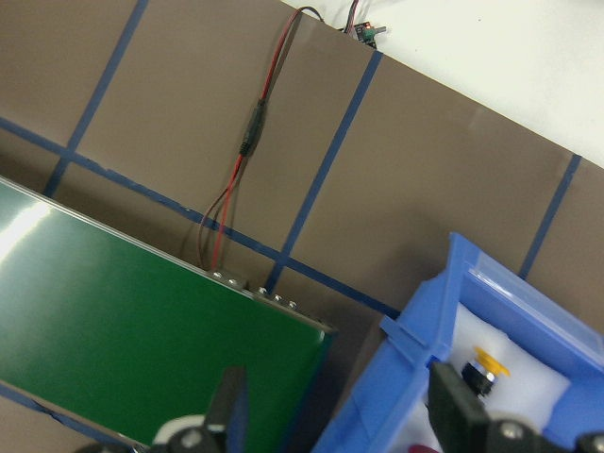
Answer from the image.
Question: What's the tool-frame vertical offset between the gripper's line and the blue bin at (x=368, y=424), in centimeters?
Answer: down by 12.4

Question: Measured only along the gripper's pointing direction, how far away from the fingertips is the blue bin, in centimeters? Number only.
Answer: 19.1

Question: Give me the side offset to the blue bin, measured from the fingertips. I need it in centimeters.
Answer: right by 4.0

